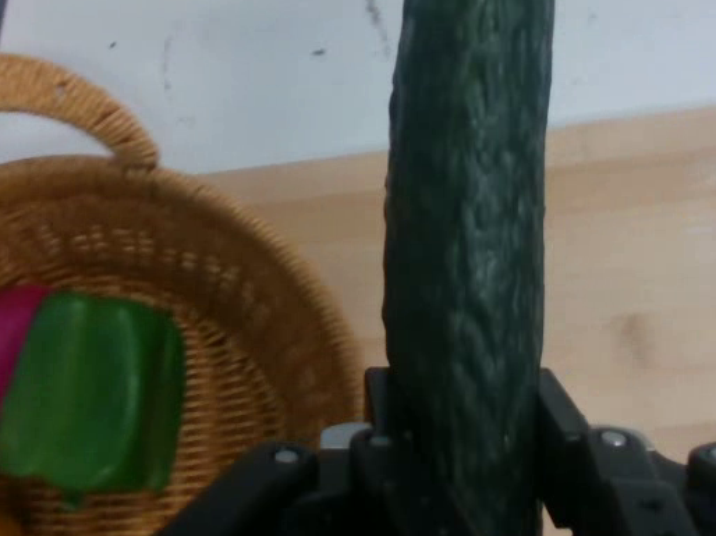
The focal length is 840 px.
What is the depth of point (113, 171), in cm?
33.2
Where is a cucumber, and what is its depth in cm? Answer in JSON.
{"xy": [471, 248], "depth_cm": 15.0}
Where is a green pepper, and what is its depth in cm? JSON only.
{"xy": [89, 403], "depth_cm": 31.6}
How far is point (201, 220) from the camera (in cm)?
33.9
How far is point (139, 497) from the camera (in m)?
0.36
